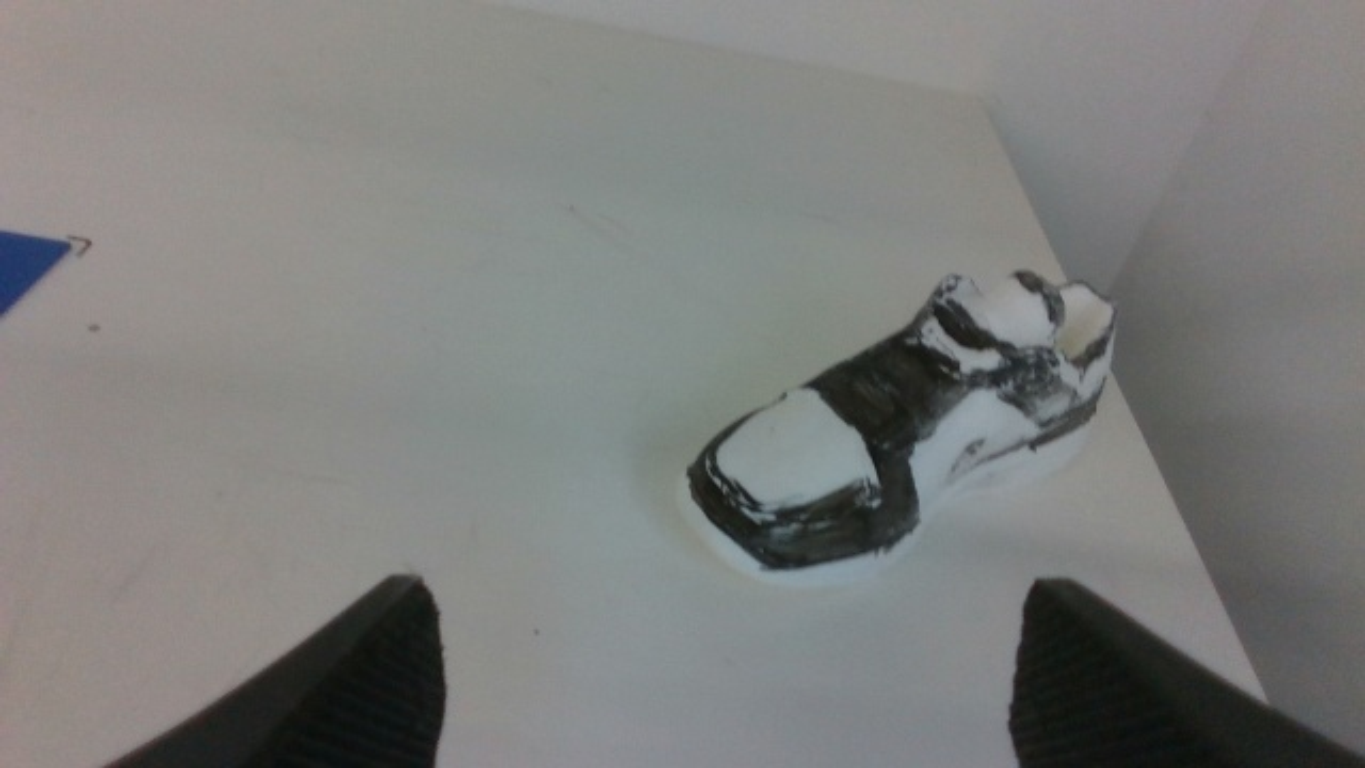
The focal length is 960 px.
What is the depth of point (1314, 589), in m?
0.474
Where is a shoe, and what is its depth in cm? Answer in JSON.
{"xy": [907, 429], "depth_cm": 27.9}
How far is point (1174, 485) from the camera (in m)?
0.594
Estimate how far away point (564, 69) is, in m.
0.567
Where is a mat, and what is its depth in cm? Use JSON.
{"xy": [33, 263], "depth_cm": 34.4}
